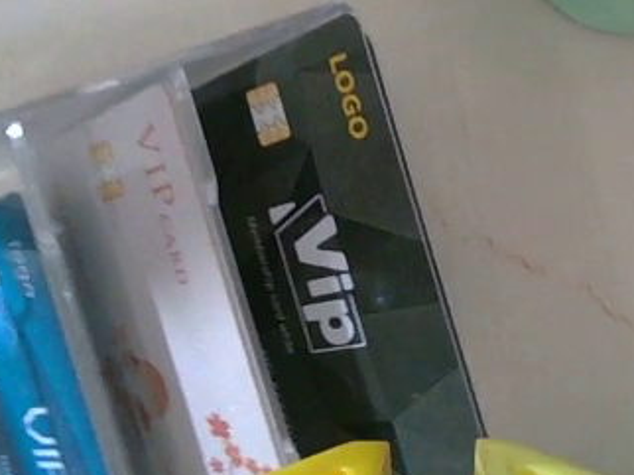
Operator: How far is the white card located at column 182, row 322 from where the picture was taken?
Robot: 15.6 cm, roughly.
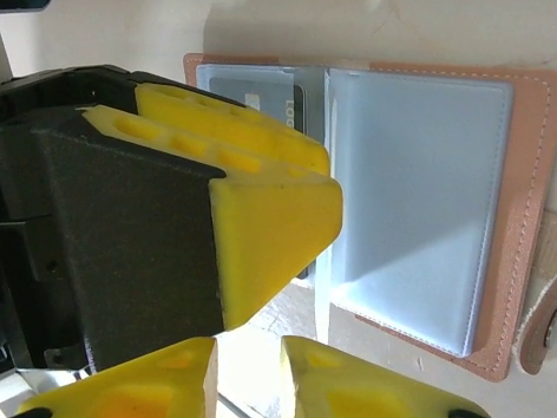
Operator: How far is the point at column 351, row 90 from where the picture was taken?
Robot: 16.7 cm, roughly.
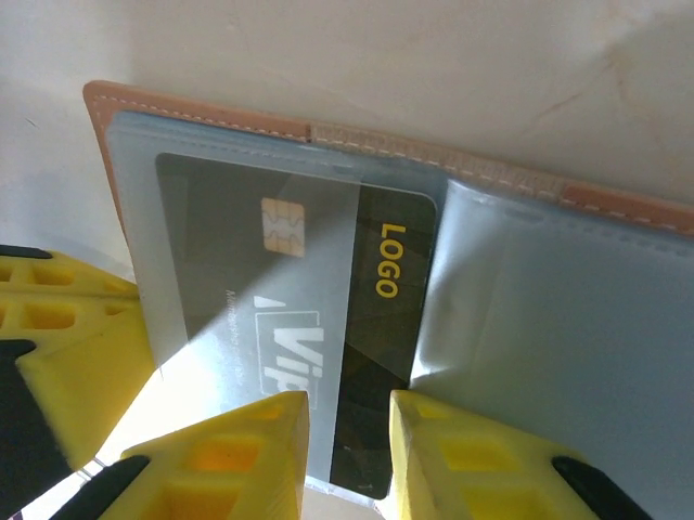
Operator: How far is the point at column 277, row 222 from where the picture was taken?
Robot: 8.2 cm, roughly.
